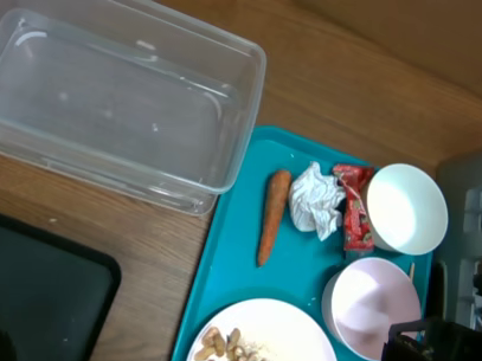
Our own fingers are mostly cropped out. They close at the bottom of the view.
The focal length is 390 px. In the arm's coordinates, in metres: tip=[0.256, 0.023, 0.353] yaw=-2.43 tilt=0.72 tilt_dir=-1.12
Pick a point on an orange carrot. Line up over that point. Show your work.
Orange carrot: pixel (278, 184)
Going straight down, the gripper lands at: (125, 315)
Offset right in the picture ~ 0.179 m
Offset up in the picture ~ 0.161 m
Picture right, in the arm's axes = (cos(yaw), sin(yaw)) = (cos(-2.43), sin(-2.43)) = (-0.757, -0.653)
Picture up, in the arm's axes = (-sin(yaw), cos(yaw)) = (0.653, -0.757)
Move = offset right * picture right + offset up * picture up = 0.179 * (-0.757, -0.653) + 0.161 * (0.653, -0.757) = (-0.030, -0.239) m
Target = tip + move = (0.256, 0.023) + (-0.030, -0.239) = (0.226, -0.216) m
Distance to move = sqrt((-0.030)**2 + (-0.239)**2) = 0.241 m
Lined up already (within 0.02 m)? 0.241 >= 0.02, so no
